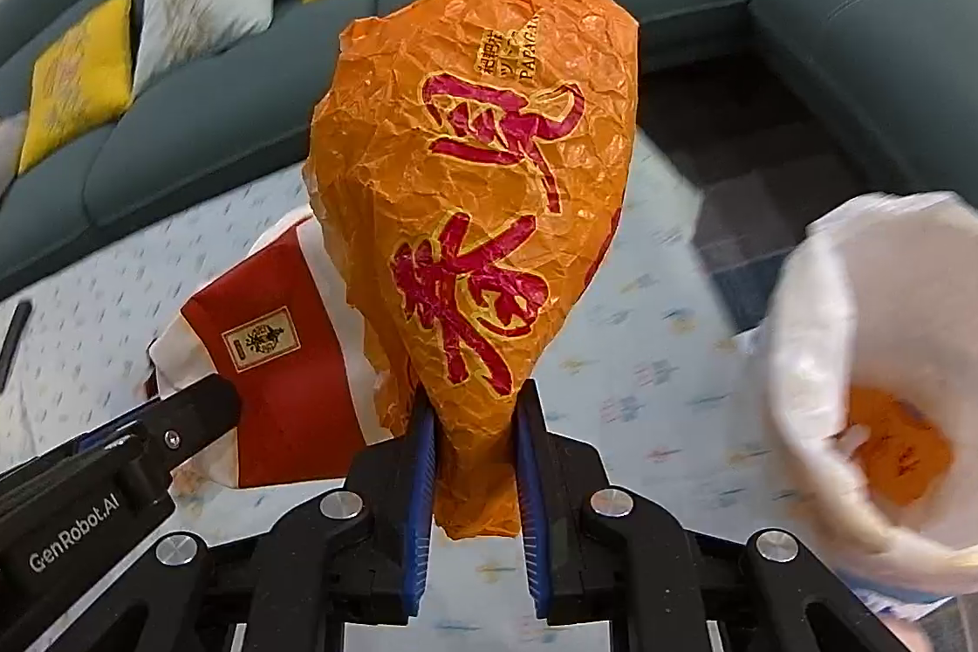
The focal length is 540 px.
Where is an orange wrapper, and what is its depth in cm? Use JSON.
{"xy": [474, 205], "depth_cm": 10.7}
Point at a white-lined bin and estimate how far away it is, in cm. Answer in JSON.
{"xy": [936, 379], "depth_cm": 33.9}
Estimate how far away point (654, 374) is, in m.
0.309
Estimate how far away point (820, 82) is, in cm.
65.2
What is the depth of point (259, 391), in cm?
15.9
